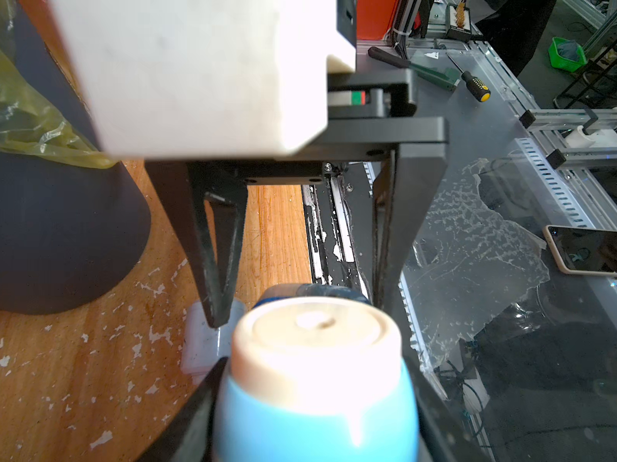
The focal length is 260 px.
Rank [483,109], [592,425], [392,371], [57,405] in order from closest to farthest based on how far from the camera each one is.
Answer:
[392,371] → [57,405] → [592,425] → [483,109]

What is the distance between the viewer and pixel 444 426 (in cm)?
6.1

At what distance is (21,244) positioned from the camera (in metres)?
0.213

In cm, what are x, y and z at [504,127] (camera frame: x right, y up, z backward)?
(42.0, 20.8, -54.0)

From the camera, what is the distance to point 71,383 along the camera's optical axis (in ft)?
0.938

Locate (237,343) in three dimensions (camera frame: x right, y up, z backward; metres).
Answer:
(-0.018, -0.027, -0.069)

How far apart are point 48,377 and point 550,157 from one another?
83.6 cm

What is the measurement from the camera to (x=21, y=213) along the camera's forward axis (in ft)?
0.652

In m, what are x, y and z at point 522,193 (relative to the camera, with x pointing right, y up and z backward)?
(0.390, 0.064, -0.460)

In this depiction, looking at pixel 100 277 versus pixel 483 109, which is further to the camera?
pixel 483 109

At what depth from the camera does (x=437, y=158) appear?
0.085 m

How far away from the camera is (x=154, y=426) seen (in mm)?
275

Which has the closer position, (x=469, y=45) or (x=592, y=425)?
(x=592, y=425)

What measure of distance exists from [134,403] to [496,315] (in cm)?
45.2

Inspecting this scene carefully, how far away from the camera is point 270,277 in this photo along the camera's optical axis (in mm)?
354

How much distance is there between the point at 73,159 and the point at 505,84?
32.84 inches

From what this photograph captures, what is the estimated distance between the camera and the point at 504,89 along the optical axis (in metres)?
0.605

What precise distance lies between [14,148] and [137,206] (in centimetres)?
17.0

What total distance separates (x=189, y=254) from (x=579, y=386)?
1.561ft

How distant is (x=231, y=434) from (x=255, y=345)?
0.74 inches

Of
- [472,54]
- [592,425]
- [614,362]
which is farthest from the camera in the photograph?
[472,54]

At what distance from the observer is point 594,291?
1.254ft

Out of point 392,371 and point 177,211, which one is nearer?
point 392,371
